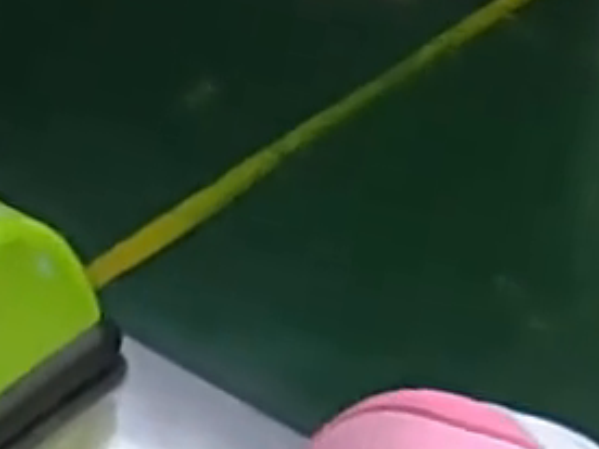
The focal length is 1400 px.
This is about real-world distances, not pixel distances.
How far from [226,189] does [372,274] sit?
8.9cm

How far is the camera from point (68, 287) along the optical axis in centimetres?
56.8

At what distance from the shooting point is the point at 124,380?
1.973ft

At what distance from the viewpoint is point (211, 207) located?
2.408 feet

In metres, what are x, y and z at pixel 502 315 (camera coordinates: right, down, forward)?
(0.106, 0.047, 0.733)

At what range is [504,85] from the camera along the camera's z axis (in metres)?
0.810

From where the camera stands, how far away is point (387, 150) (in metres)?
0.772

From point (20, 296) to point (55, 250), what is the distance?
24mm

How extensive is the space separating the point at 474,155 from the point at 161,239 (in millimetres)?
185

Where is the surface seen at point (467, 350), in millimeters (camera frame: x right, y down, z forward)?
(87, 65, 730)

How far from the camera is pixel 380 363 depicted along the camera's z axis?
70.9 cm

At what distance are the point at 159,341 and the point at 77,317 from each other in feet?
0.137

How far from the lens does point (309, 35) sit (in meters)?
1.067

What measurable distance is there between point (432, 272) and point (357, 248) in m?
0.042

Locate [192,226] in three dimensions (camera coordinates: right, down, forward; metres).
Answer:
(-0.055, 0.001, 0.724)

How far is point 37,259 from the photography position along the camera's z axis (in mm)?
556

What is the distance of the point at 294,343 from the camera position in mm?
699
